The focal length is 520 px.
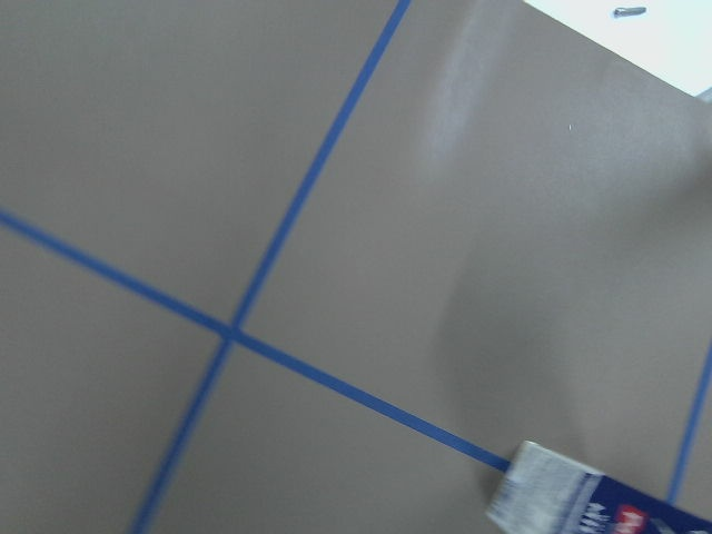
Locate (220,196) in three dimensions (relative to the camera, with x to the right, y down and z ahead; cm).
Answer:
(-11.0, -6.0, 41.9)

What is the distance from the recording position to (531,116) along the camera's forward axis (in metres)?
0.47

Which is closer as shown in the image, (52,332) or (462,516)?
(52,332)

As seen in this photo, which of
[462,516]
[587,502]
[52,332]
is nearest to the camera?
[587,502]

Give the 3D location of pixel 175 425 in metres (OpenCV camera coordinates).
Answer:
(-0.139, 0.119, 0.397)

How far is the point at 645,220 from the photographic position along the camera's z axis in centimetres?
48.1

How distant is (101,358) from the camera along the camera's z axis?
15.49 inches

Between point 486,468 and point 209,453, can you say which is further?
point 486,468

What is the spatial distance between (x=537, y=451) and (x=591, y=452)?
0.215 feet

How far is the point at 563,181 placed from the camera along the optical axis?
0.47 m

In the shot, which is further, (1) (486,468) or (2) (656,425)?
(2) (656,425)

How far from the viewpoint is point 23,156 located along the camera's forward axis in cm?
39.7

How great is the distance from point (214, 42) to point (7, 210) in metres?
0.21

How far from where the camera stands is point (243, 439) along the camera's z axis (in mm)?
403

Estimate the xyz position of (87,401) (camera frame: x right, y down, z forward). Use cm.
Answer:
(-20.3, 9.9, 38.9)

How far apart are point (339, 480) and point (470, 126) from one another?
32.0 centimetres

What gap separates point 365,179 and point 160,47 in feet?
0.65

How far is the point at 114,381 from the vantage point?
15.48 inches

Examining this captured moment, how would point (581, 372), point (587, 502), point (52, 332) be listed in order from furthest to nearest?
point (581, 372), point (52, 332), point (587, 502)

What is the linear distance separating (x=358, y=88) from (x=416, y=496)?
345mm

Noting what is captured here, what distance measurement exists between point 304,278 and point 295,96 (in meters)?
0.15

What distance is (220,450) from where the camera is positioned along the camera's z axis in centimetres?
40.0

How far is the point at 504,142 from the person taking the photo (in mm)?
463
